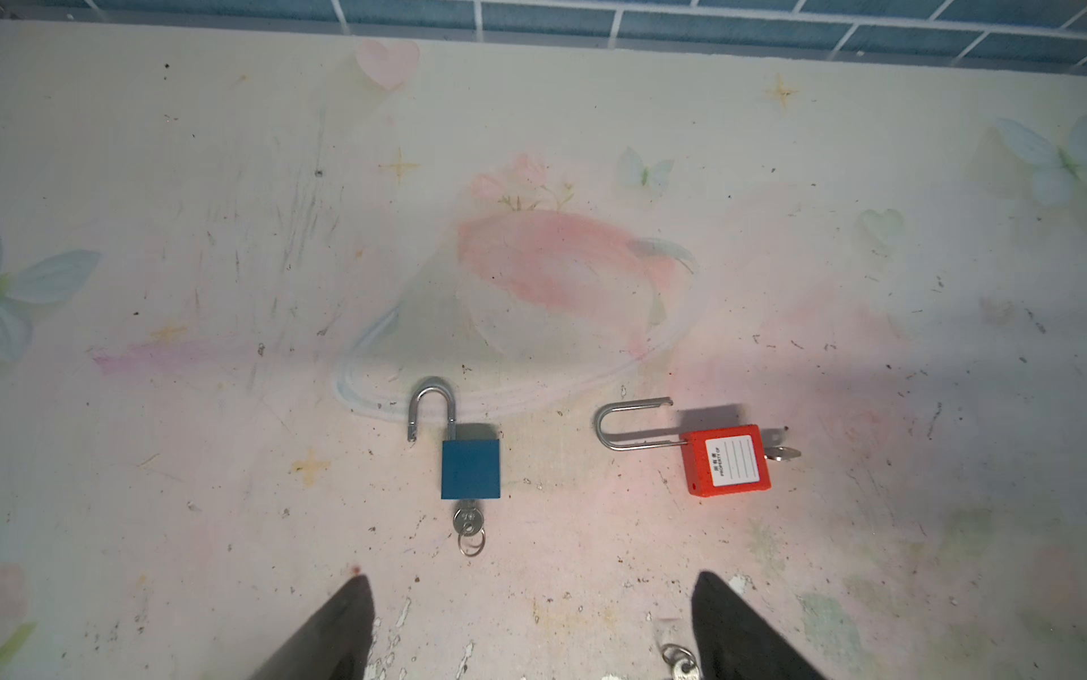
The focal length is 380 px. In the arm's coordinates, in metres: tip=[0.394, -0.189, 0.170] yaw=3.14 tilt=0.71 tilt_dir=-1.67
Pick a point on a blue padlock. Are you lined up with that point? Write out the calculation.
Blue padlock: at (470, 457)
Where the gripper would land if lowered vertically: (505, 517)
Offset right in the image ≈ -0.024 m
Offset up in the image ≈ 0.036 m
Image right, in the arm's axes = (cos(yaw), sin(yaw)) = (cos(3.14), sin(3.14)) = (-1.000, 0.002)
Image up, in the arm's axes = (-sin(yaw), cos(yaw)) = (-0.002, -1.000)
Move = offset right × image right + offset up × image up = -0.024 × (-1.000, 0.002) + 0.036 × (-0.002, -1.000) = (0.024, -0.036) m
Target = tip + move = (0.394, -0.189) + (0.024, -0.036) = (0.418, -0.225) m
Length of the move = √(0.024² + (-0.036)²) = 0.043 m
Lined up (within 0.02 m)? 0.043 ≥ 0.02, so no
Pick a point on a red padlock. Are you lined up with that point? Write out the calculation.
Red padlock: at (726, 457)
Where the gripper would land if lowered vertically: (505, 517)
Offset right in the image ≈ 0.140 m
Offset up in the image ≈ 0.034 m
Image right, in the arm's axes = (cos(yaw), sin(yaw)) = (cos(3.14), sin(3.14)) = (-1.000, 0.002)
Image up, in the arm's axes = (-sin(yaw), cos(yaw)) = (-0.002, -1.000)
Move = offset right × image right + offset up × image up = 0.140 × (-1.000, 0.002) + 0.034 × (-0.002, -1.000) = (-0.140, -0.034) m
Target = tip + move = (0.394, -0.189) + (-0.140, -0.034) = (0.254, -0.223) m
Length of the move = √((-0.140)² + (-0.034)²) = 0.144 m
Lined up (within 0.02 m)? 0.144 ≥ 0.02, so no
